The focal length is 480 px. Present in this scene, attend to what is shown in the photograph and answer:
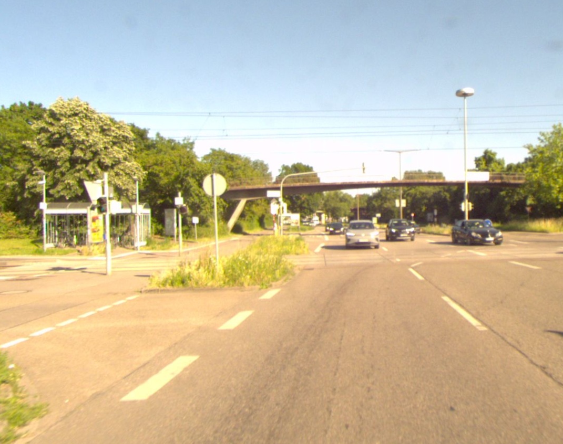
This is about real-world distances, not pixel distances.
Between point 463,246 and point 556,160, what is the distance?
78.9 feet

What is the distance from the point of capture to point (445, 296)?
9.94m

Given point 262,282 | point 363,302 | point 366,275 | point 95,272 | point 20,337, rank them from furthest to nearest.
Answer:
point 95,272, point 366,275, point 262,282, point 363,302, point 20,337

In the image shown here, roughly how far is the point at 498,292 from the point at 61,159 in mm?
32194

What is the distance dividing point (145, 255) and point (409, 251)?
14479 millimetres

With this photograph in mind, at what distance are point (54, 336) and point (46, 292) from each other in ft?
20.7

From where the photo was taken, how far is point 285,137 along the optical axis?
65.3 feet

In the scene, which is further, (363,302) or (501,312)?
(363,302)

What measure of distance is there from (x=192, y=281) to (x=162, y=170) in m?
34.1

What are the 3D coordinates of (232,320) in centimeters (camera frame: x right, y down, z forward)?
(-79, 178, 889)

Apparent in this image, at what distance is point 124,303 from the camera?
11.6 m

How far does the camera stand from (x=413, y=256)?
20.6 meters

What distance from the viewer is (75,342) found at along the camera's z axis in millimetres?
7846

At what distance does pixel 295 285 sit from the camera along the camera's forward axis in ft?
43.7

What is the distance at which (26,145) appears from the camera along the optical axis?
144 ft

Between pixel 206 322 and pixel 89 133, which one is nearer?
pixel 206 322

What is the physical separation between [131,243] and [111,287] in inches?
830

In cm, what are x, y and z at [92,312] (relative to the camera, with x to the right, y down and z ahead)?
(-371, 185, 1062)

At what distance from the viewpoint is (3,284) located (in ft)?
55.1

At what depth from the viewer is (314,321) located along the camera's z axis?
8251mm

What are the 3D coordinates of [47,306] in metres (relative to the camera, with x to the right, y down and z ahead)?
(-4.94, 1.87, 11.49)

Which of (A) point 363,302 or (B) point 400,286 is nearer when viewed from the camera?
(A) point 363,302

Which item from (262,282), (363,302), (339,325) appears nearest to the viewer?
(339,325)
